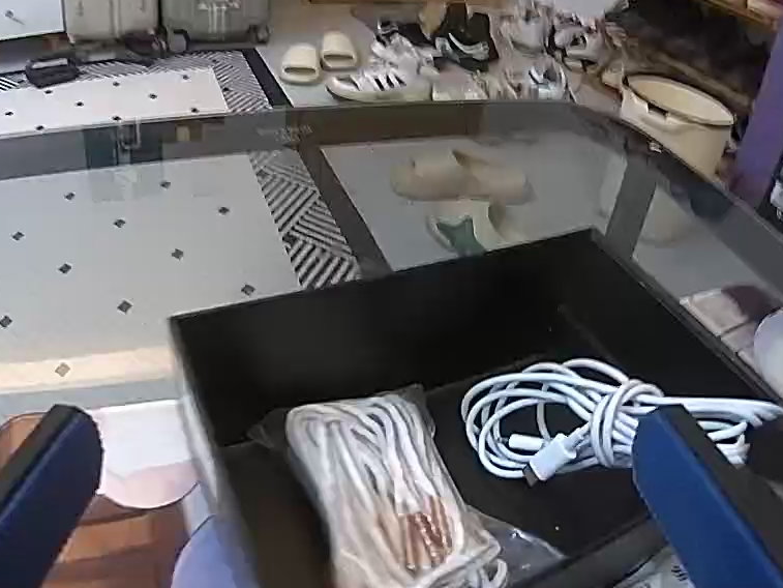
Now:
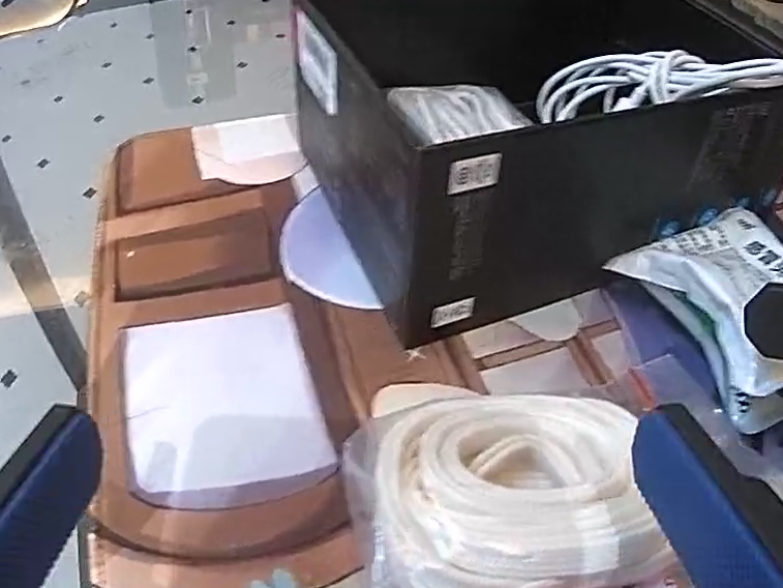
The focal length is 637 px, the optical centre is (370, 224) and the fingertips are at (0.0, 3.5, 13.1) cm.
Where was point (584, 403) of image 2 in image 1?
out of view
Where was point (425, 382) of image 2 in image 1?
out of view
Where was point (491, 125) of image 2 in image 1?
[400, 473]
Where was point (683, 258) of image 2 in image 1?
out of view
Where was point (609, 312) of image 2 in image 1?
out of view
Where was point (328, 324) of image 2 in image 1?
out of view
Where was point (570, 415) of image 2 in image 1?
out of view
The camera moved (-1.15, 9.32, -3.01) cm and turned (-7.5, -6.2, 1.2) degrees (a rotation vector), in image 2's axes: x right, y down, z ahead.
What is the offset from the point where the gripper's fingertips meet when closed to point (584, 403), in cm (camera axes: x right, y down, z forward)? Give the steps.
Same point in image 1: out of view, so can't triangulate
Depth ≈ 16.3 cm
Right of the camera ≈ 5.9 cm
Down from the camera ≈ 4.9 cm
Offset = (right, down, depth) − fingertips = (5.9, 4.9, 16.3) − (0.0, 3.5, 13.1) = (5.9, 1.4, 3.2) cm
Would the fingertips close on that exact spot? no
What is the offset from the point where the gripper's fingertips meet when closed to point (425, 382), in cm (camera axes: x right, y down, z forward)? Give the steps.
Same point in image 1: out of view, so can't triangulate
Depth ≈ 18.5 cm
Right of the camera = (x − centre x) × depth / focal length = (425 − 370) × 18.5 / 637 = 1.6 cm
Down from the camera = (y − centre y) × depth / focal length = (382 − 224) × 18.5 / 637 = 4.6 cm
Offset = (right, down, depth) − fingertips = (1.6, 4.6, 18.5) − (0.0, 3.5, 13.1) = (1.6, 1.1, 5.4) cm
Would the fingertips close on that exact spot? no
